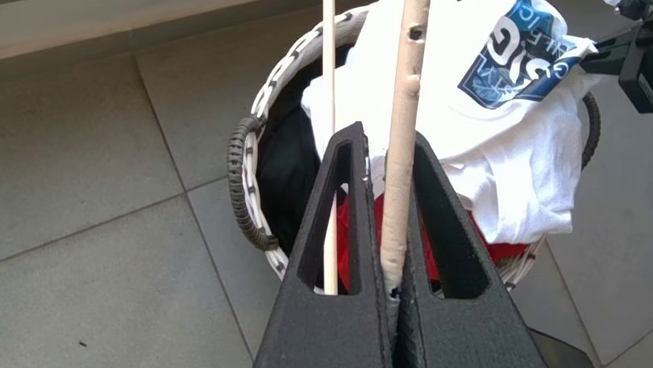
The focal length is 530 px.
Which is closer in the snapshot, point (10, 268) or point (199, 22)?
point (10, 268)

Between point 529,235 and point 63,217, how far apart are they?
2.082ft

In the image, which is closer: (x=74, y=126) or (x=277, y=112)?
(x=277, y=112)

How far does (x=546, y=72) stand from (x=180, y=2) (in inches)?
20.70

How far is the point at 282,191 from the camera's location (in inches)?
22.58

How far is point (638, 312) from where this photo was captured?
1118 mm

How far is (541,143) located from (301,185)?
0.252m

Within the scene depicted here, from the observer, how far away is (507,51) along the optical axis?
525 mm

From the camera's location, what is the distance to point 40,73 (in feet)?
2.562

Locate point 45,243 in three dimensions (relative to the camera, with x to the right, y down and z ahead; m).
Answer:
(-0.402, 0.084, 0.757)

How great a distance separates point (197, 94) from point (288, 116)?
1.082ft

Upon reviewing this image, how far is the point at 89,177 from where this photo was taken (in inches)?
31.10

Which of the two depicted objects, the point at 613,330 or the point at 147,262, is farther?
the point at 613,330

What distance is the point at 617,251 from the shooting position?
3.665 ft

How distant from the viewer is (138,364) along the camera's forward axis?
775 mm

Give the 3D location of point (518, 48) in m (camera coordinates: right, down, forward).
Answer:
(0.195, -0.138, 0.527)

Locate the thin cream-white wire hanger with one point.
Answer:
[406,106]

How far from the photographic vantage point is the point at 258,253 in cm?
85.9
